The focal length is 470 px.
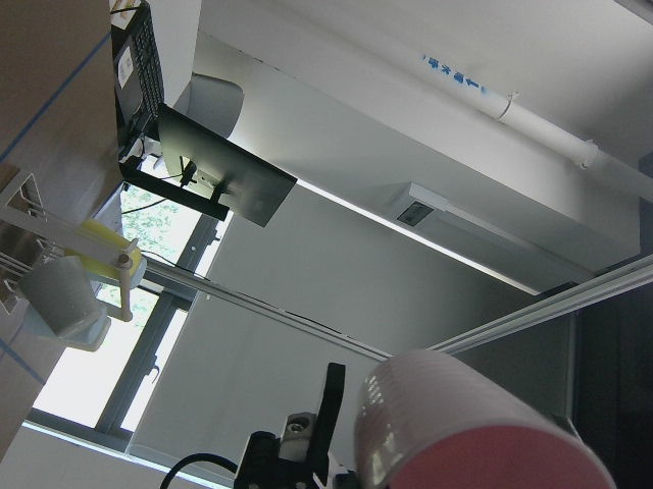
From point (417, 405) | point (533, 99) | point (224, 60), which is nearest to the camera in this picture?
point (417, 405)

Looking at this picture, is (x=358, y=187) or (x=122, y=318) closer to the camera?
(x=122, y=318)

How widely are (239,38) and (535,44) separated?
155.3cm

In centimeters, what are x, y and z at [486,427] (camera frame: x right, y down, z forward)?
(7.2, 8.2, 21.5)

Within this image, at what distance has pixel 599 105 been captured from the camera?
2.726 metres

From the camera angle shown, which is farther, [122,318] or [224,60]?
[224,60]

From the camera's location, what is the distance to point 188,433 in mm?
2301

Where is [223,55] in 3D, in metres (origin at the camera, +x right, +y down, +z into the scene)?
(-0.495, -0.924, 2.281)

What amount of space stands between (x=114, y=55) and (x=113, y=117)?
107mm

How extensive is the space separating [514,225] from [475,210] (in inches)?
9.70

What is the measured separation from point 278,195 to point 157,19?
51.3 cm

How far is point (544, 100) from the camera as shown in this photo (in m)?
2.807

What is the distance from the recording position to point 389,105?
240.9 centimetres

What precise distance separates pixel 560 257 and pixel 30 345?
2790 mm

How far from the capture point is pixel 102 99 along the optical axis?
29.71 inches

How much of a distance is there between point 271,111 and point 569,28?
1.580 metres

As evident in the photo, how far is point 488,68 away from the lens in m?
2.732

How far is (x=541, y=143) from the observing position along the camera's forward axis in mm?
2589

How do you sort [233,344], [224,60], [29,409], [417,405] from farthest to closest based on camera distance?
[233,344]
[224,60]
[29,409]
[417,405]

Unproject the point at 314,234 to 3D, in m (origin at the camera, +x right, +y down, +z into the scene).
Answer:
(-0.075, -0.077, 2.926)

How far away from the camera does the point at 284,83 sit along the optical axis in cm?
232.2

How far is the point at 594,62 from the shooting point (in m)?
2.516

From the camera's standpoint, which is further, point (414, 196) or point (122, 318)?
point (414, 196)
